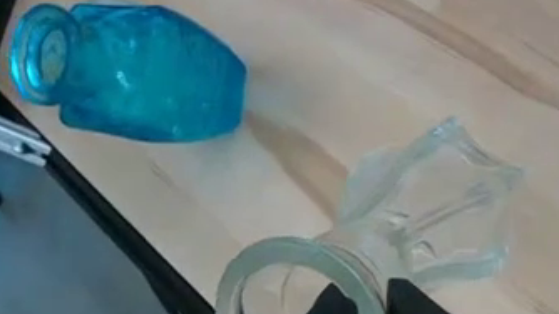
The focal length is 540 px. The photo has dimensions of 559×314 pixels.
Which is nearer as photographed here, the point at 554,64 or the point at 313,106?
the point at 554,64

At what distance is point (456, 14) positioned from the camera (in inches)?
11.19

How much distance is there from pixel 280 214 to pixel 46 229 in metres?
1.669

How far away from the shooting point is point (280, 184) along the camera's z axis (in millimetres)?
339

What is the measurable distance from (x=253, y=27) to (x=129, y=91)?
11.1cm

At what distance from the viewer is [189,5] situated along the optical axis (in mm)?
385

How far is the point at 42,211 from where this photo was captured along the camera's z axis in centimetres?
182.3

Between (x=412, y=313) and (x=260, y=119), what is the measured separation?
0.272m

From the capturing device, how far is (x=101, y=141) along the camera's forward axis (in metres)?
0.431

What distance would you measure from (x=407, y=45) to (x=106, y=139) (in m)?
0.244

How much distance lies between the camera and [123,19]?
27.8 centimetres

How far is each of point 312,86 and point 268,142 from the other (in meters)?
0.045

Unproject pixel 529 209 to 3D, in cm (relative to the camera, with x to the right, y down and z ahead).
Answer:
(12.4, 2.6, 25.9)

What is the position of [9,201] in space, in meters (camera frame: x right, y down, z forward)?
(-0.932, 0.158, 1.933)

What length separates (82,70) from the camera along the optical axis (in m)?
0.267

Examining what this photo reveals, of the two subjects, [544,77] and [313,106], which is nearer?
[544,77]

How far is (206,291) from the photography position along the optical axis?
36.7 centimetres

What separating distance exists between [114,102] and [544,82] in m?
0.209

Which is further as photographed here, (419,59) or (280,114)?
(280,114)

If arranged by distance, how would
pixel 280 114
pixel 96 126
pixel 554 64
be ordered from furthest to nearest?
pixel 280 114, pixel 96 126, pixel 554 64

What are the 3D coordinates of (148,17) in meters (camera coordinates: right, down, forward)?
(-0.063, -0.067, 0.278)

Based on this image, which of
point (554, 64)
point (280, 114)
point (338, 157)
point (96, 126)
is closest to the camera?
point (554, 64)

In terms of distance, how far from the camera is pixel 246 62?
0.357 metres
